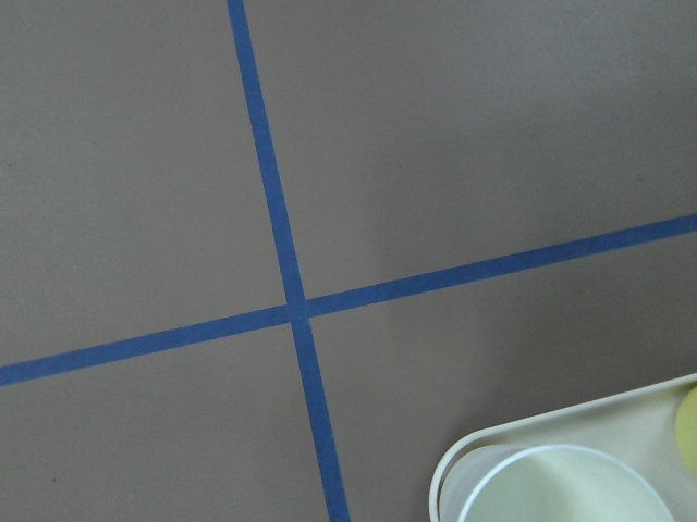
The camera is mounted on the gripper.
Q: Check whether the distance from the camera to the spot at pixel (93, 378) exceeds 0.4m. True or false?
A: False
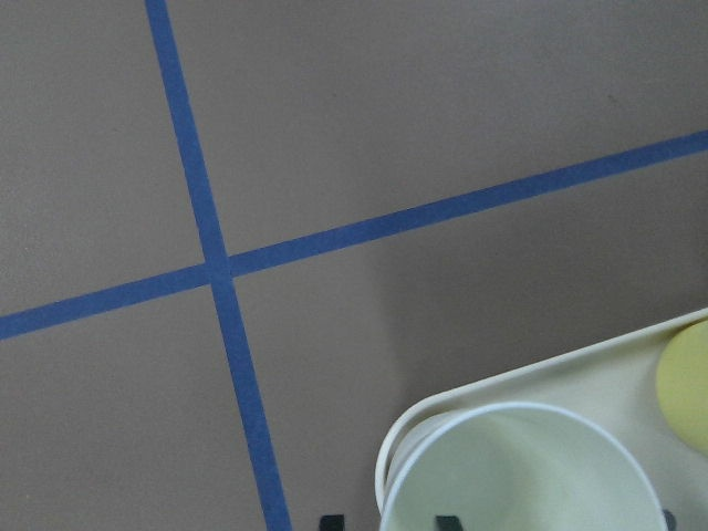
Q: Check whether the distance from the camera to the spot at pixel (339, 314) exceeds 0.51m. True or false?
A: False
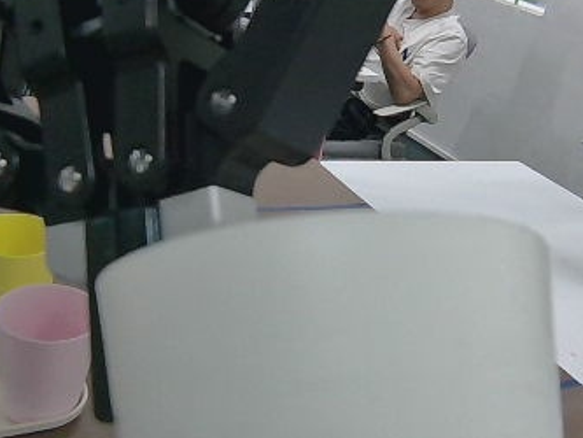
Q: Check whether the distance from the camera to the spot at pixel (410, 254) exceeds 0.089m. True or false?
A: True
